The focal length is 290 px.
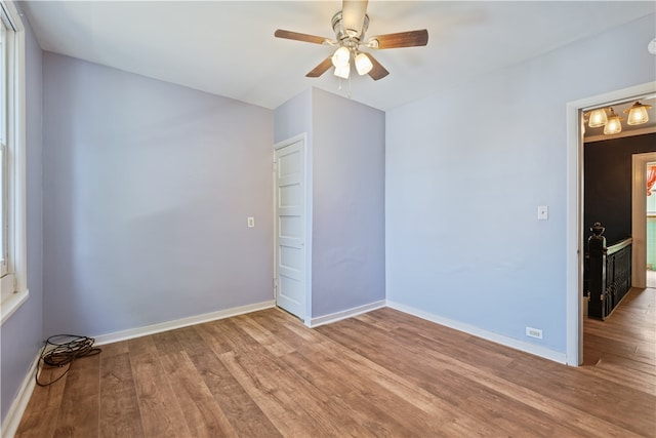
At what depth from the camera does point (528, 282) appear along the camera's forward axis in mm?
2629

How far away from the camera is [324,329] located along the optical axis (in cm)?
314

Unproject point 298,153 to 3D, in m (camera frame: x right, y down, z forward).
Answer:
(-0.34, -0.77, 3.42)

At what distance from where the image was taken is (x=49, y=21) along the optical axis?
212 centimetres

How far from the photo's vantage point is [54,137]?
8.36 ft

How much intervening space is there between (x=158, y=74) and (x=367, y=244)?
2.94 metres

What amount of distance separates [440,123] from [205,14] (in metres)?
2.48

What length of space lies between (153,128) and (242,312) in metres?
2.28

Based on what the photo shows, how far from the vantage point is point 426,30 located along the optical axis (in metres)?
1.98

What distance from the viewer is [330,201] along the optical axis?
3.37 m

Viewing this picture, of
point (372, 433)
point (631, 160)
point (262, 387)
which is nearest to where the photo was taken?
point (372, 433)

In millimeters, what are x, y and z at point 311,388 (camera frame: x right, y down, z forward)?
(-121, 1205, 2086)

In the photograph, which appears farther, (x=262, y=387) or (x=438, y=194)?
(x=438, y=194)

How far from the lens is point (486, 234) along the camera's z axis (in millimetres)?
2928

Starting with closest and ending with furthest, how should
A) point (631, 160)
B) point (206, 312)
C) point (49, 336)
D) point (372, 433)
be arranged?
point (372, 433), point (49, 336), point (206, 312), point (631, 160)

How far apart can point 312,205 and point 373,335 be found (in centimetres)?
150

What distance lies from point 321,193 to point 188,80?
1816 mm

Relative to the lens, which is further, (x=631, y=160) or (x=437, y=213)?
(x=631, y=160)

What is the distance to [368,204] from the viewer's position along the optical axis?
376 centimetres

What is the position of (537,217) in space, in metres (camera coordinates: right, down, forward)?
(1.84, -0.01, 2.57)

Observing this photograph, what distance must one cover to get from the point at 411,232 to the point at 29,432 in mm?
3530

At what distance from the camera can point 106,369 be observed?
231 cm

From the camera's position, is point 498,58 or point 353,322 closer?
point 498,58
